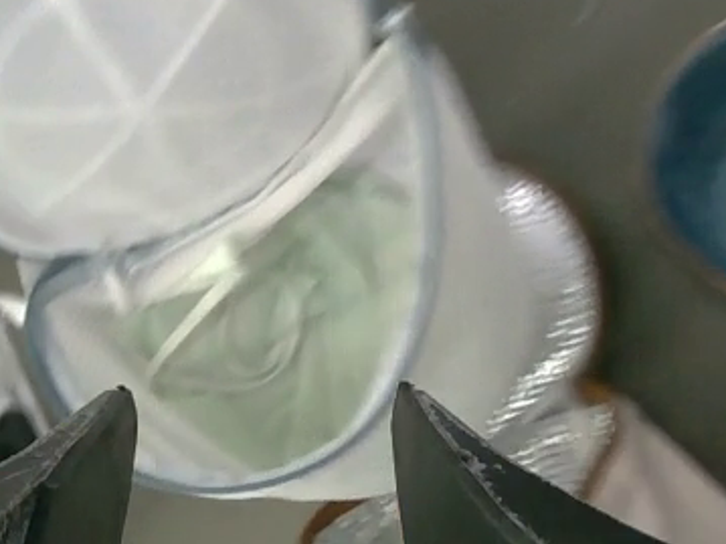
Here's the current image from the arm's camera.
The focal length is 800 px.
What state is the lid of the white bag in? Open, folded back
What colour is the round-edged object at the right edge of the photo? It is blue.
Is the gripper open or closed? The gripper is open.
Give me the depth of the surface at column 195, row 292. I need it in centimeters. roughly 30.4 centimetres
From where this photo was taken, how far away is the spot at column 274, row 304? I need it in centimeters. roughly 33.7 centimetres
